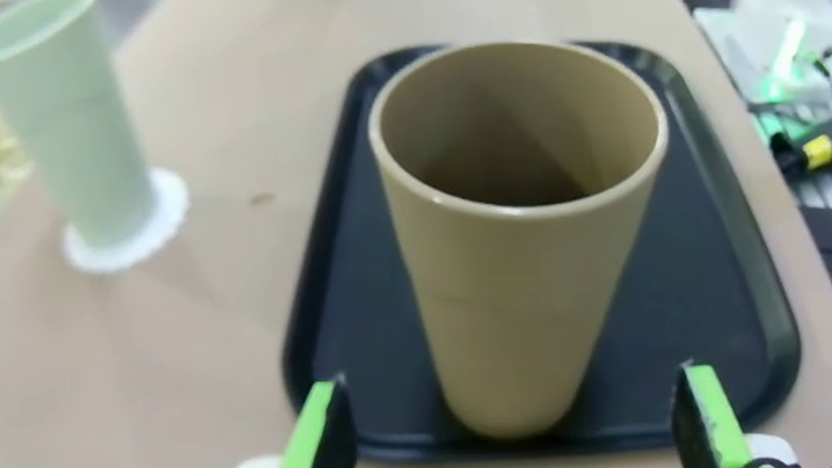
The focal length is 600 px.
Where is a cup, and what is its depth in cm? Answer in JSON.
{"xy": [519, 225], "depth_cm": 14.1}
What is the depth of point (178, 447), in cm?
25.3
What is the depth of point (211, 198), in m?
0.380
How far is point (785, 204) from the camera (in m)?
0.353
